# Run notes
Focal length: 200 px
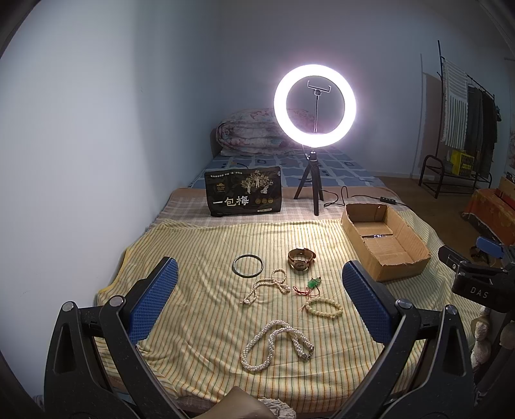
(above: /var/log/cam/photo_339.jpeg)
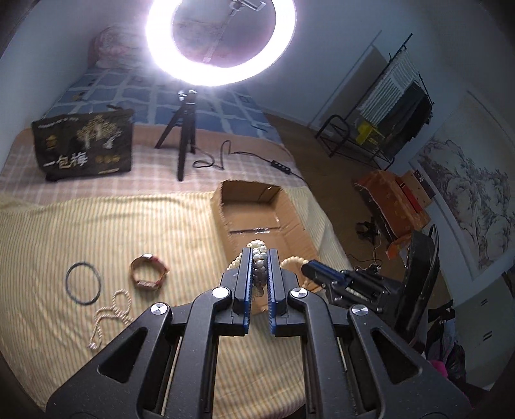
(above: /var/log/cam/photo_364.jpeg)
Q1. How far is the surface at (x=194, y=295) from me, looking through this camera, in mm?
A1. about 293 mm

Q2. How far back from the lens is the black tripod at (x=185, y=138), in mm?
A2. about 396 mm

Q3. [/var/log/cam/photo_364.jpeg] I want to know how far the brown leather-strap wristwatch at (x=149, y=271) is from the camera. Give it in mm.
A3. about 279 mm

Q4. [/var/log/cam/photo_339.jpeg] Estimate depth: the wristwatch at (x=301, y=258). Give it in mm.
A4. about 451 mm

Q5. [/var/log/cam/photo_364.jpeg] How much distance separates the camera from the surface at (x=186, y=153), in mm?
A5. about 418 mm

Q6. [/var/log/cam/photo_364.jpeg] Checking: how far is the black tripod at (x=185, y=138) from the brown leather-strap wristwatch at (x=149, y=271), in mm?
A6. about 278 mm

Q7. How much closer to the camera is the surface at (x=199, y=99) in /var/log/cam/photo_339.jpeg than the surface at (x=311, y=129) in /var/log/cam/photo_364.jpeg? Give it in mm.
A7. 1182 mm

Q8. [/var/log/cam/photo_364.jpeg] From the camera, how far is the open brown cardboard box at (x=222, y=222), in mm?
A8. about 344 mm

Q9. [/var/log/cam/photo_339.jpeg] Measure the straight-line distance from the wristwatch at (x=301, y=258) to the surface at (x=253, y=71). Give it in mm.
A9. about 1669 mm

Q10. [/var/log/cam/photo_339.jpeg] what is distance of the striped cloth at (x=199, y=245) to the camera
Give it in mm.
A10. about 494 mm

